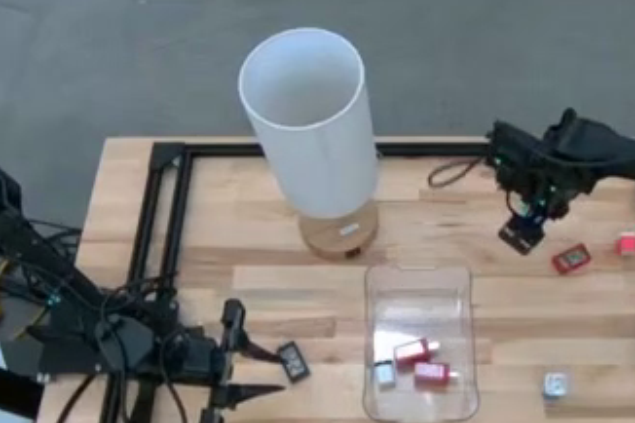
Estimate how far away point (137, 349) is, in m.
0.74
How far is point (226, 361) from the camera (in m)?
0.83
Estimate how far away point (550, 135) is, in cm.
83.7
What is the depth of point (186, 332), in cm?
77.8
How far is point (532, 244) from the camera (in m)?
0.93
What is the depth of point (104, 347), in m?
0.74
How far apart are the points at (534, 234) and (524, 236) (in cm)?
1.5
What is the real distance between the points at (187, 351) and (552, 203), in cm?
53.2
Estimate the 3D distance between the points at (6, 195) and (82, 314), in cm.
17.5
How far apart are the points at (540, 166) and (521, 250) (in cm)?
16.6
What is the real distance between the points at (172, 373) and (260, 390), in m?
0.11
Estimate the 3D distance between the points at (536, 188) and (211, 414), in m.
0.54
